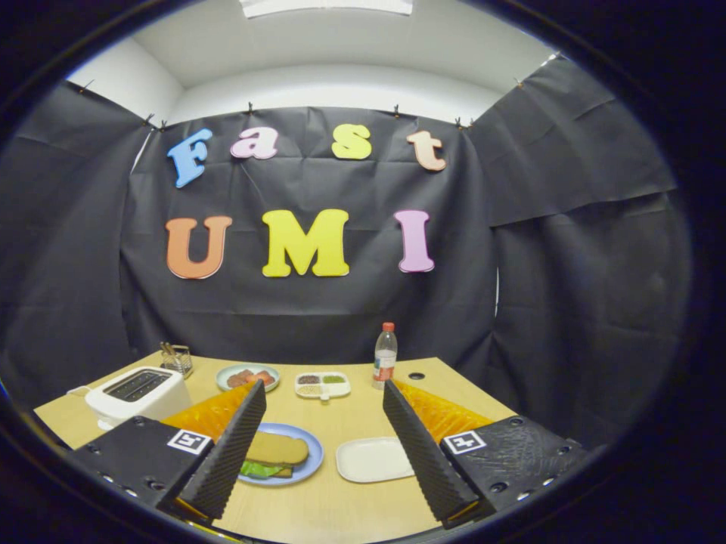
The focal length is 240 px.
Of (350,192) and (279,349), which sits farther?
(350,192)

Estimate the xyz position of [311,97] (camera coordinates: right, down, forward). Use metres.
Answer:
(-0.240, -1.107, 0.973)

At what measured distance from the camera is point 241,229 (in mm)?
917

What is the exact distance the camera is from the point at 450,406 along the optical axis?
100 millimetres

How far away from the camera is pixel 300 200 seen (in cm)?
96.6

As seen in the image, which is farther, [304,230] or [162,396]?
[304,230]

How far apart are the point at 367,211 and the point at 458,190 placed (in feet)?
1.546

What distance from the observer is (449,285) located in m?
1.057

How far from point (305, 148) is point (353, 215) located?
1.445ft

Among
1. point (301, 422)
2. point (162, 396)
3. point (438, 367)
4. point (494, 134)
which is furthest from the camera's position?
point (494, 134)

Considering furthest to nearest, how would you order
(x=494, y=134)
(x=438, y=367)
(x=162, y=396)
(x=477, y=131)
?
(x=477, y=131), (x=494, y=134), (x=438, y=367), (x=162, y=396)

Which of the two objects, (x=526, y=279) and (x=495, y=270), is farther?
(x=495, y=270)

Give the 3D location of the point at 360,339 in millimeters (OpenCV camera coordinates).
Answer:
(-7, 326, 992)

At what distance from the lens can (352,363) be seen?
0.979 meters

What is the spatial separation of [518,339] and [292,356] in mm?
972

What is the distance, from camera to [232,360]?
0.860m

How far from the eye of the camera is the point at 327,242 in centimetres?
99.0

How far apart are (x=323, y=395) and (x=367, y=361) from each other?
1.460 feet

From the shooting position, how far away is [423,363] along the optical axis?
84.4 centimetres

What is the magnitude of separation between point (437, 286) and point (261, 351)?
2.708ft

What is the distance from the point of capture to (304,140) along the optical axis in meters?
0.964

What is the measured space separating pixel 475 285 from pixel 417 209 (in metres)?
0.473

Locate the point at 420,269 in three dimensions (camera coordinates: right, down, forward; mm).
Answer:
(252, -14, 1041)
